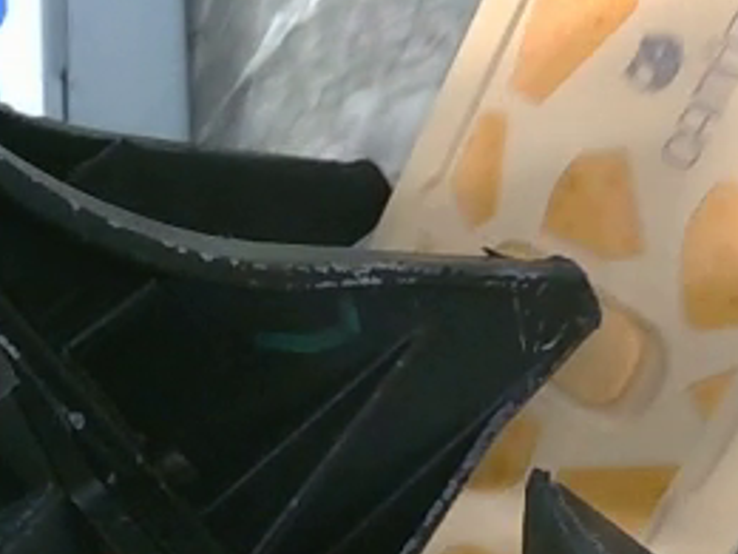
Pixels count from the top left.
Is the surface at column 69, row 330 further away from the camera than the surface at column 594, row 186? True or false?
Answer:
false
Give me the range from the camera to the surface at column 52, row 507.
Answer:
approx. 129 mm
Is the surface at column 640, row 24 out past 90 mm from the camera? True or false?
Answer:
true
Give me the range from the camera to the surface at column 506, row 382.
Answer:
approx. 180 mm
In terms of distance to the camera, which is greater: the surface at column 716, row 171 or the surface at column 302, row 367?
Answer:
the surface at column 716, row 171
If I drew a straight line from the surface at column 640, row 24 to the surface at column 716, row 171, how long would it be?
Answer:
approx. 34 mm
Between the surface at column 506, row 382 and the surface at column 594, row 186, what's the distance?
Answer:
approx. 52 mm
